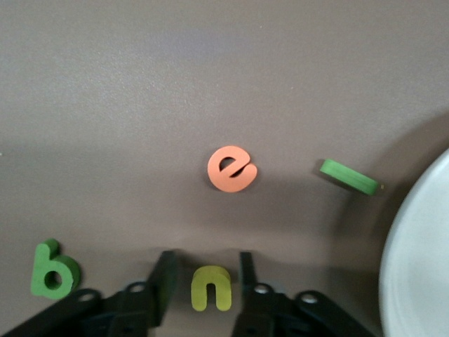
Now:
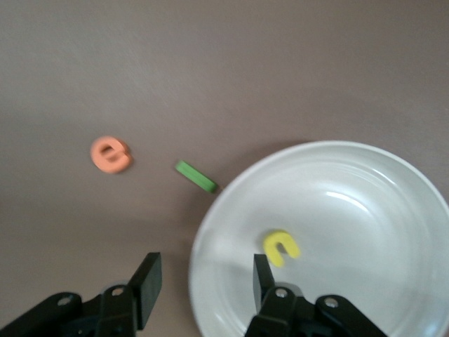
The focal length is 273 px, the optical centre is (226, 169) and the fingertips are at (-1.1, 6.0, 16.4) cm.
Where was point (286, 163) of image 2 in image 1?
out of view
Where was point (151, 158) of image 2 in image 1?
[282, 163]
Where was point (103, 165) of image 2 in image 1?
[224, 183]
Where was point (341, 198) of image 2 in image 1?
out of view
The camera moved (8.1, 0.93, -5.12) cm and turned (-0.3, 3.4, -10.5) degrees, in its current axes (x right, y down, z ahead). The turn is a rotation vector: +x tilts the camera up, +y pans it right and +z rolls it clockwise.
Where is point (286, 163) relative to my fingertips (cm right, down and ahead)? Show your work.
In image 1: out of view, so can't triangulate
Estimated depth ≈ 19.6 cm
Right of the camera = (x − centre x) × depth ÷ focal length = (286 − 226) × 19.6 ÷ 273 = 4.3 cm
Down from the camera = (y − centre y) × depth ÷ focal length = (163 − 169) × 19.6 ÷ 273 = -0.4 cm
Offset = (right, down, depth) − fingertips = (4.3, -0.4, 19.6) − (-1.1, 6.0, 16.4) = (5.4, -6.4, 3.2) cm
Is that point where the fingertips would close? no
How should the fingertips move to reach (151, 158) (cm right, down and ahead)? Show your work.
In image 1: (282, 163)
Lens distortion: small
Without the rotation = (282, 163) rotated by (0.3, -3.4, 10.5) degrees = (266, 170)
Shift in x = 266 − 151 = 115 px
Pixels from centre = 266 − 226 = 40 px
Depth = (focal length × move right − pixels from centre × move ahead) ÷ shift = (273 × 8.1 − 40 × (-5.12)) ÷ 115 = (2211.3 − (-204.8)) ÷ 115 = 2416.1 ÷ 115 = 21.0 cm
Right of the camera = (x − centre x) × depth ÷ focal length = (151 − 226) × 21.0 ÷ 273 = -5.8 cm
Down from the camera = (y − centre y) × depth ÷ focal length = (158 − 169) × 21.0 ÷ 273 = -0.8 cm
Offset = (right, down, depth) − fingertips = (-5.8, -0.8, 21.0) − (-1.1, 6.0, 16.4) = (-4.7, -6.8, 4.6) cm
Is that point where the fingertips would close? no
